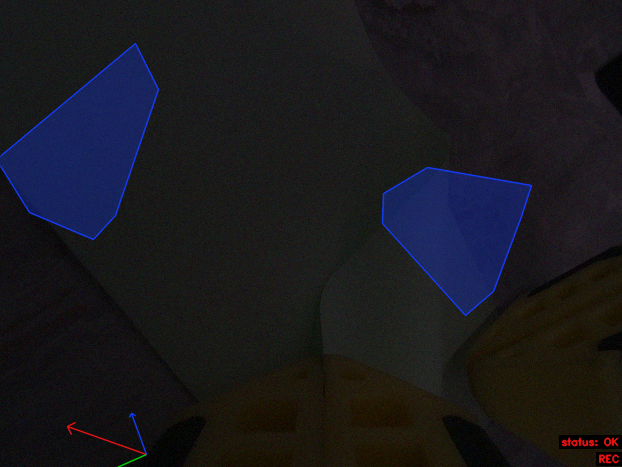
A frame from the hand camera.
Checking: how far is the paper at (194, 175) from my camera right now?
8.0 centimetres
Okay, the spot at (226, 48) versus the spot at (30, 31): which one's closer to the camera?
the spot at (30, 31)
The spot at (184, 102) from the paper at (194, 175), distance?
1.5 centimetres
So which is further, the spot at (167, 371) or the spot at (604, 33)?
the spot at (604, 33)
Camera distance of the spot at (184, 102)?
8.0 centimetres
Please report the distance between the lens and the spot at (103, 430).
6.9 centimetres
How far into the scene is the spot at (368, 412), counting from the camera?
7.2 centimetres
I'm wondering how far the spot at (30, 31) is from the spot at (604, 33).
30.0 centimetres
